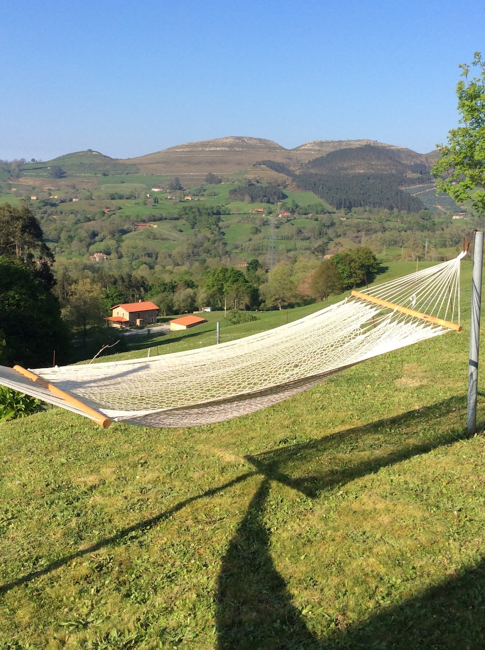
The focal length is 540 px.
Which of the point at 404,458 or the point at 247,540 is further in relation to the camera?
the point at 404,458

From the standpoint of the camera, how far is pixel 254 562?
3.40 meters

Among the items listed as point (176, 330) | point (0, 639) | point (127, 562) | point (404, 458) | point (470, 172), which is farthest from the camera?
point (176, 330)

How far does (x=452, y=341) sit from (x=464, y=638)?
653 centimetres

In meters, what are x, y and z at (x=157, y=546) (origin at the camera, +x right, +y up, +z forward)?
(-0.57, -1.47, 3.67)

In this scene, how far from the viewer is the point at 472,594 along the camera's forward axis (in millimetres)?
2906

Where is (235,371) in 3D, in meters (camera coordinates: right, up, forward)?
(-0.06, -0.38, 4.50)

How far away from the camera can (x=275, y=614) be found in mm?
2940

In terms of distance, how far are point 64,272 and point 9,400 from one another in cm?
4169

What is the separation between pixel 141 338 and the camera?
35.5m

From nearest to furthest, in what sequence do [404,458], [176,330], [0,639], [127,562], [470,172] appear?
[0,639]
[127,562]
[404,458]
[470,172]
[176,330]

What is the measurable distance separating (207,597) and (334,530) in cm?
99

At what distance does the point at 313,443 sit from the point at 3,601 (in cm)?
295

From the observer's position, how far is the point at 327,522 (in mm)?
3751

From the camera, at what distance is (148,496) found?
437 centimetres

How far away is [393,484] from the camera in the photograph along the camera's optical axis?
13.7 ft

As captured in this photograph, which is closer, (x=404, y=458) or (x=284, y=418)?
(x=404, y=458)

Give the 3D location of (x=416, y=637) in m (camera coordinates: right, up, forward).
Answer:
(0.85, -1.53, 2.67)

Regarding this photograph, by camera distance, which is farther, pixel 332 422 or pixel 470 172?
pixel 470 172

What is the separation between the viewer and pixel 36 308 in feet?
75.2

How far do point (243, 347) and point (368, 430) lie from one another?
64.5 inches

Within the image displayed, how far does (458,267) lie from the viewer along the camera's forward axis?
16.4 feet

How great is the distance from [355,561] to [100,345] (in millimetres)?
29228
